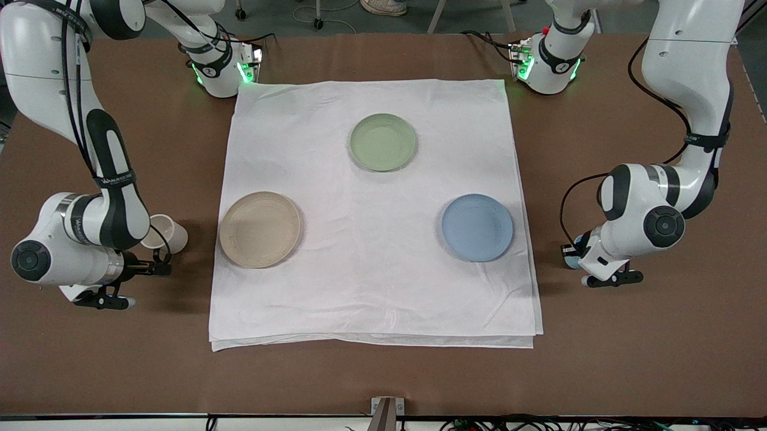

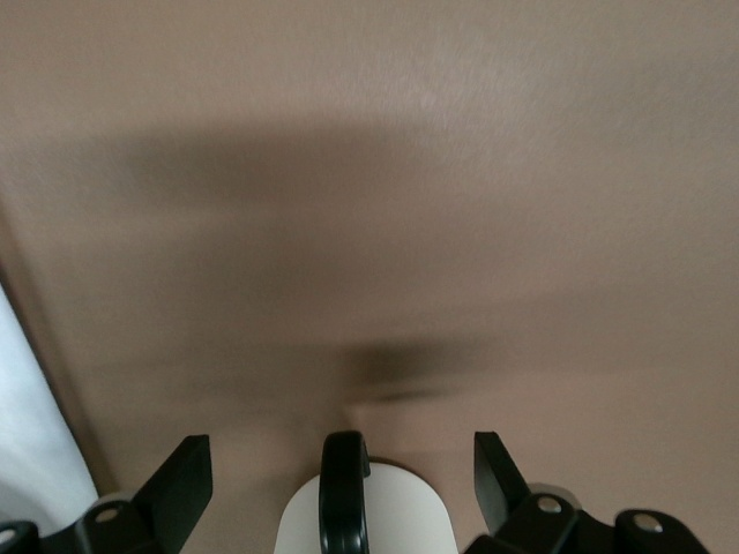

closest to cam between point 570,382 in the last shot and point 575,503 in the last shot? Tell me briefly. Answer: Looks like point 575,503 in the last shot.
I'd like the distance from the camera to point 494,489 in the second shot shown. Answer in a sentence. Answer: It's about 123 mm away.
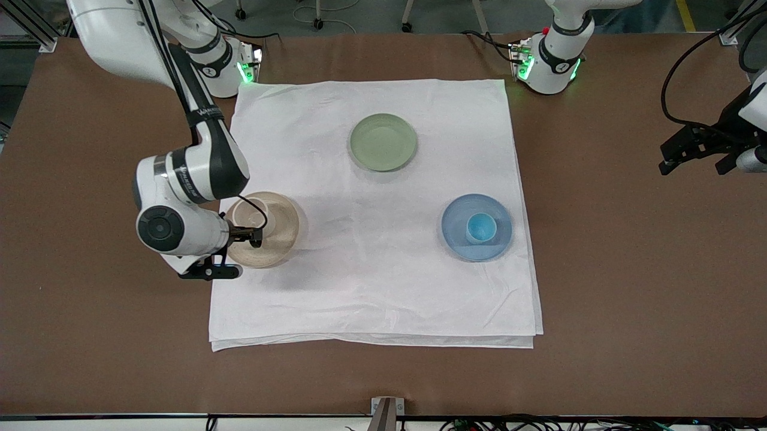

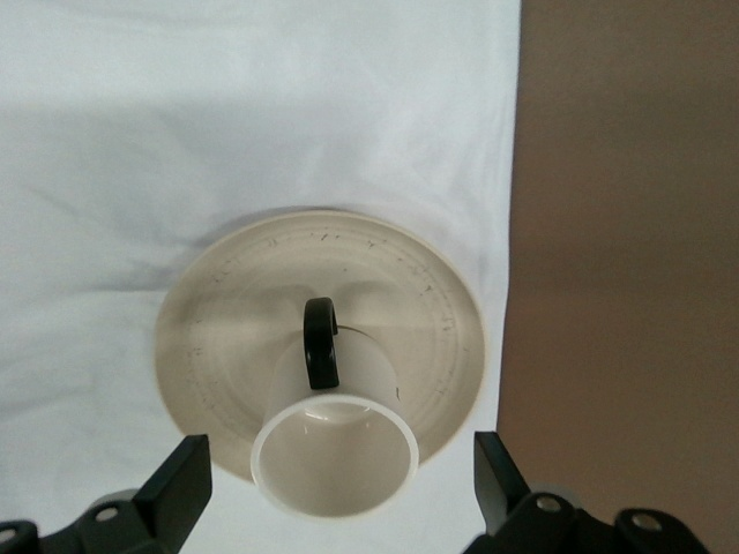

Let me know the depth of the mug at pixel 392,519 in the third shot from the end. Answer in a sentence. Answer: The mug at pixel 392,519 in the third shot from the end sits about 189 mm away.
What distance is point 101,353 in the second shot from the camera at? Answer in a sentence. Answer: The depth is 202 mm.
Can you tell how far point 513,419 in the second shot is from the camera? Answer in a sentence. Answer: The depth is 218 mm.
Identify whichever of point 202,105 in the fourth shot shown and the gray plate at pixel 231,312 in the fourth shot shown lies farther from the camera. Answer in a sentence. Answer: I think the gray plate at pixel 231,312 in the fourth shot shown.
